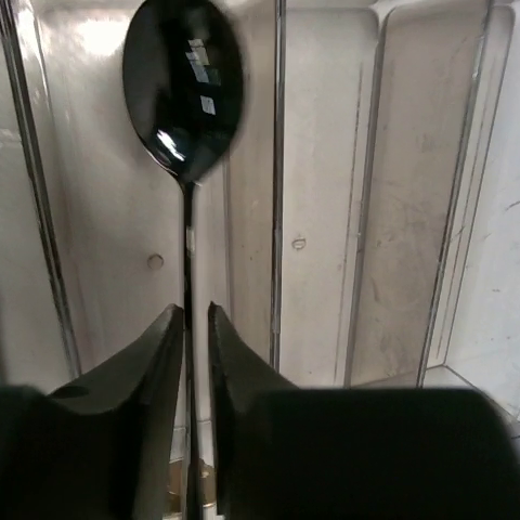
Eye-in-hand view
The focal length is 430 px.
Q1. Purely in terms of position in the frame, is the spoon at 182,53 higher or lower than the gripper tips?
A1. higher

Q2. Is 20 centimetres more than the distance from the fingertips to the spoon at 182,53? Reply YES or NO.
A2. YES

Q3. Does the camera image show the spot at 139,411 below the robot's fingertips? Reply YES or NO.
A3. YES

